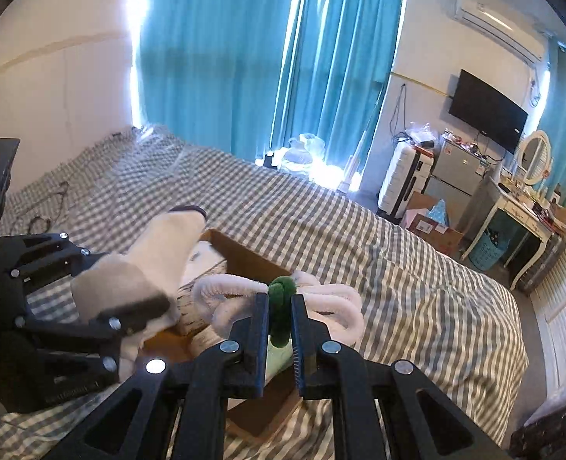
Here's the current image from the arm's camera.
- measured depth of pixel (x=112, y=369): 7.9cm
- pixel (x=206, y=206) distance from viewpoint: 50.8cm
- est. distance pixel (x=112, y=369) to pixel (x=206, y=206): 45.3cm
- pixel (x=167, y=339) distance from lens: 26.7cm
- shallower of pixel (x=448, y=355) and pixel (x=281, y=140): Pixel (x=448, y=355)
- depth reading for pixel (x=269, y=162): 215.5cm
